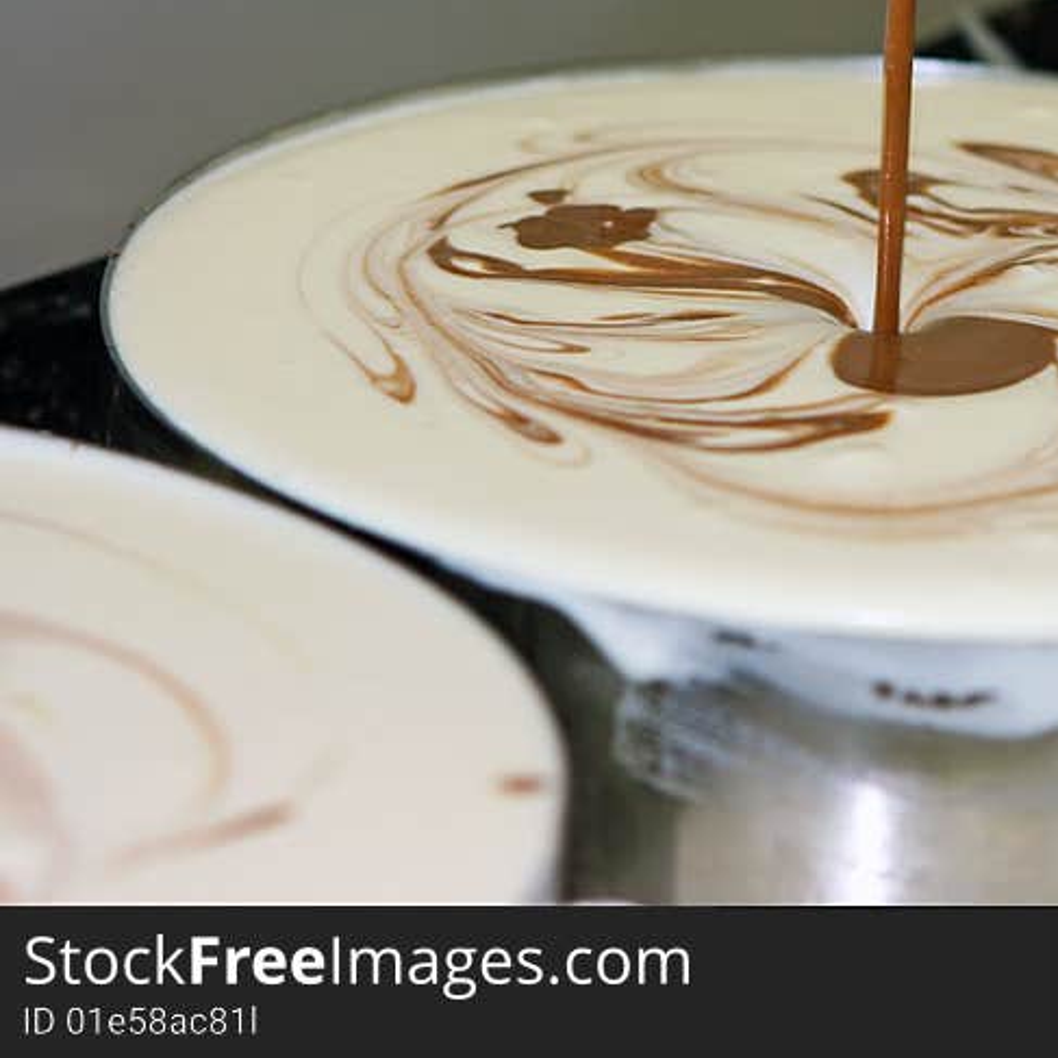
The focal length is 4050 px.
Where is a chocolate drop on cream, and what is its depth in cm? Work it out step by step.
Pixel: (946, 357)
Edges: (830, 366), (1054, 348)
Span in pixels = sqrt((1054 - 830)**2 + (366 - 348)**2) = 225 px
Physical span ~ 3.4 cm
Distance = focal length * physical span / span in pixels = 4050 * 3.4 / 225 = 61.2 cm
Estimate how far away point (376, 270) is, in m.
0.635
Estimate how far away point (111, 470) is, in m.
0.580
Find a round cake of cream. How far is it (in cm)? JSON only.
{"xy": [802, 496], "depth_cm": 57.4}
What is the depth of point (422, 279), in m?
0.633
